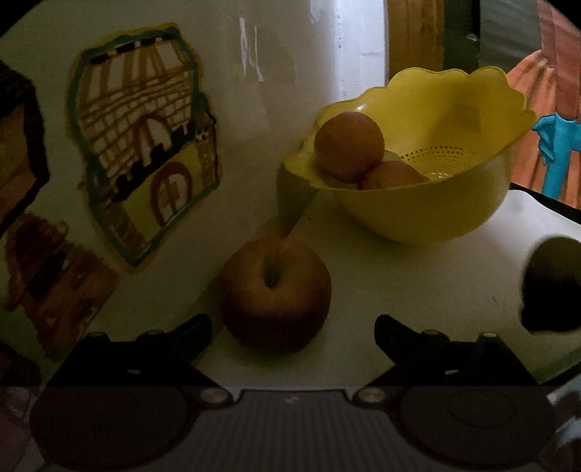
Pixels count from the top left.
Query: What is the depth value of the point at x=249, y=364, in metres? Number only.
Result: 0.159
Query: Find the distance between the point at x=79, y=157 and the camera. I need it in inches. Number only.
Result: 2.7
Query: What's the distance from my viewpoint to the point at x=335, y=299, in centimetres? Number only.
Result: 19.3
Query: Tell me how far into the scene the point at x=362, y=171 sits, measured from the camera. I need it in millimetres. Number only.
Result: 210
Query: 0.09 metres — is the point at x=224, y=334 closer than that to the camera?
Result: No.
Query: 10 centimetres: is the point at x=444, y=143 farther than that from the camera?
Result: Yes.
